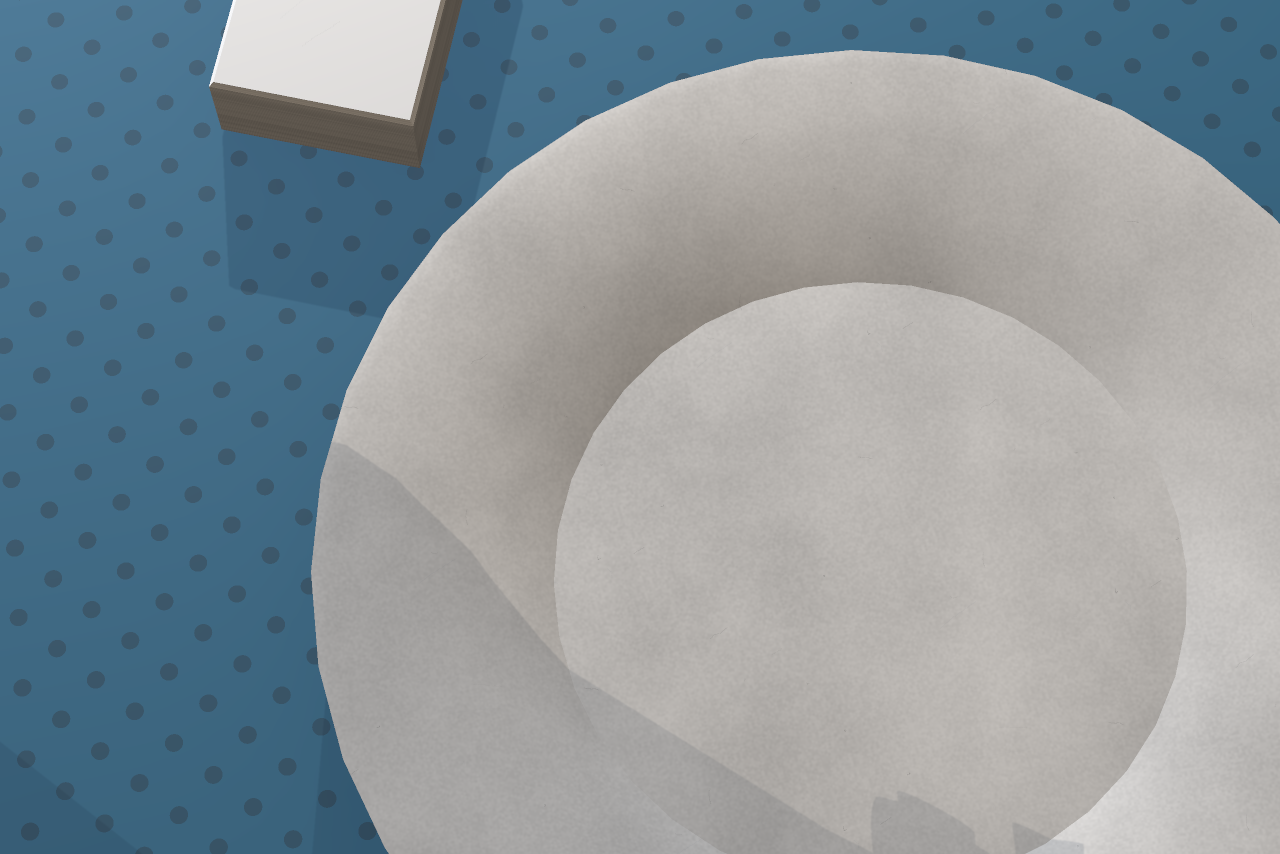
Give the 3D distance separating the point at column 1153, row 816 and the point at column 921, row 588. Measure in m. Digits only. 0.061
From where this photo was taken, how far away is the point at column 546, row 92? Measure in m. Digits only. 0.673
What's the z-distance of the point at column 850, row 317 from the camera? Measure in m. Digits only. 0.653
From where this photo was taken, how far away is the point at column 1011, row 692? Measure in m. Digits only. 0.628
How far is the point at column 664, row 791 from me, looking through this camera? Measure in m. Digits only. 0.622
